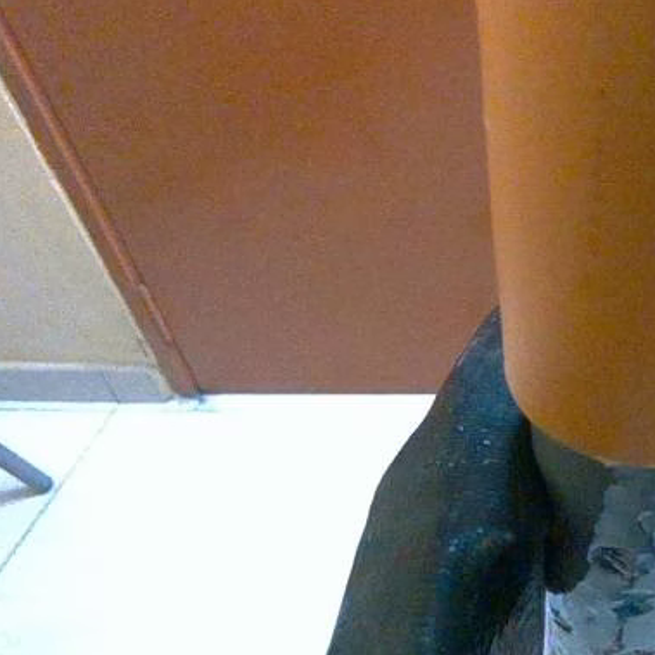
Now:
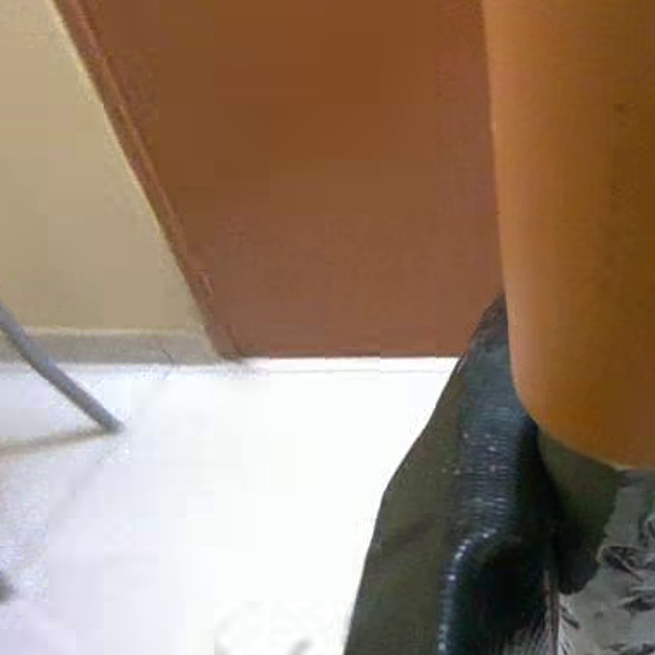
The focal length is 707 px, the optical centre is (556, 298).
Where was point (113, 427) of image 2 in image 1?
[42, 487]
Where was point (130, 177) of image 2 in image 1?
[54, 186]
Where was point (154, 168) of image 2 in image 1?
[85, 176]
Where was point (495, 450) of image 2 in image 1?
on the gripper
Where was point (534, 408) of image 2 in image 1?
on the gripper
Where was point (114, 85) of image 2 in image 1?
[27, 74]
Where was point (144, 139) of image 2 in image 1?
[70, 141]
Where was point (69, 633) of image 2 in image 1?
out of view
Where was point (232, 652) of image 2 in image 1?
out of view
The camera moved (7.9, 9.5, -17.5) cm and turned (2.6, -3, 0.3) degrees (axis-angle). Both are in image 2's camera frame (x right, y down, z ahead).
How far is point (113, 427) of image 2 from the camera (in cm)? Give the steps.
Same point in image 1: (42, 487)
Lens distortion: too large to triangulate
Estimated depth ≈ 120.1 cm
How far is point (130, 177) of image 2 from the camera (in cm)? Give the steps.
Same point in image 1: (54, 186)
Lens distortion: too large to triangulate
Estimated depth ≈ 111.1 cm
